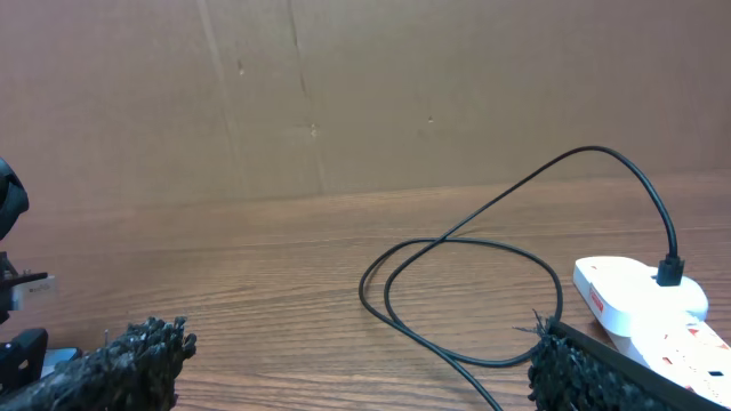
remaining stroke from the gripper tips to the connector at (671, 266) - 0.168 meters
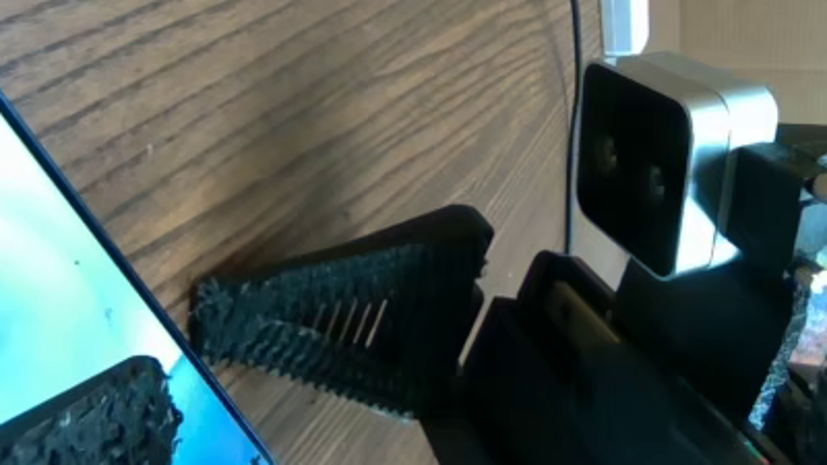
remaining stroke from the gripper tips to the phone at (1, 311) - 0.019 meters
